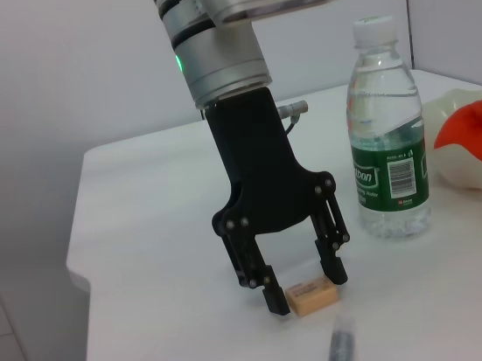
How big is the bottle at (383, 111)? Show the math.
Actual size ≈ 17.6 cm
Edge pixels: (372, 17), (399, 238)
Size in pixels = √((399 - 372)² + (238 - 17)²) = 223 px
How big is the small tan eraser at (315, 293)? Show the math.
Actual size ≈ 3.5 cm
Edge pixels: (289, 304), (336, 286)
Size in pixels = √((336 - 289)² + (304 - 286)²) = 50 px
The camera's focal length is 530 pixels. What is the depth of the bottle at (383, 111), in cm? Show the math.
Depth = focal length · actual size / size in pixels = 530 · 17.6 / 223 = 41.8 cm
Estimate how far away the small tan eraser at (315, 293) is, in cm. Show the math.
Depth = focal length · actual size / size in pixels = 530 · 3.5 / 50 = 37.1 cm
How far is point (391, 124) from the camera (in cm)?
40.2
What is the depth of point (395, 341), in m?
0.326
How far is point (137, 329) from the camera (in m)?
0.384
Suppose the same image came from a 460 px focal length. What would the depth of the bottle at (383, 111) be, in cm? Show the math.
Depth = focal length · actual size / size in pixels = 460 · 17.6 / 223 = 36.3 cm
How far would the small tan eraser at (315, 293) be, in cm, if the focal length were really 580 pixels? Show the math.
Depth = focal length · actual size / size in pixels = 580 · 3.5 / 50 = 40.6 cm
